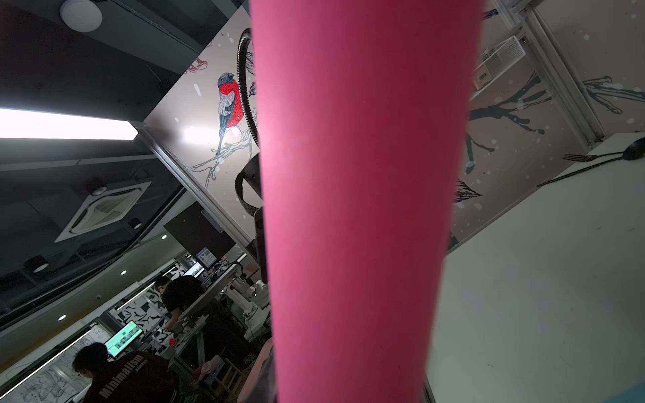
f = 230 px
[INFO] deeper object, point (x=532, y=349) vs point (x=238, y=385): point (x=238, y=385)
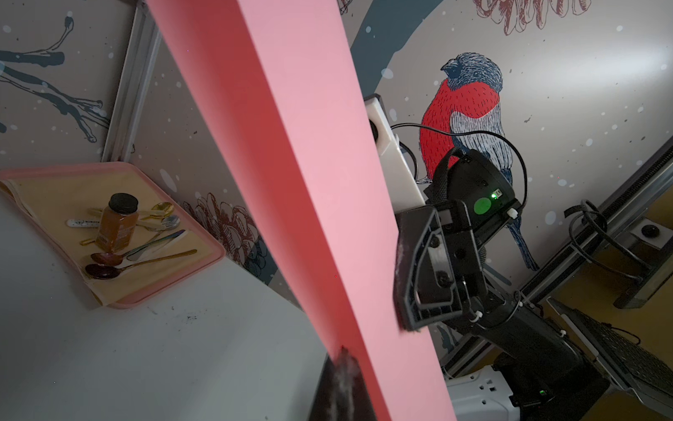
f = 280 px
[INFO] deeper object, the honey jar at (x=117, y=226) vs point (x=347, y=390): the honey jar at (x=117, y=226)
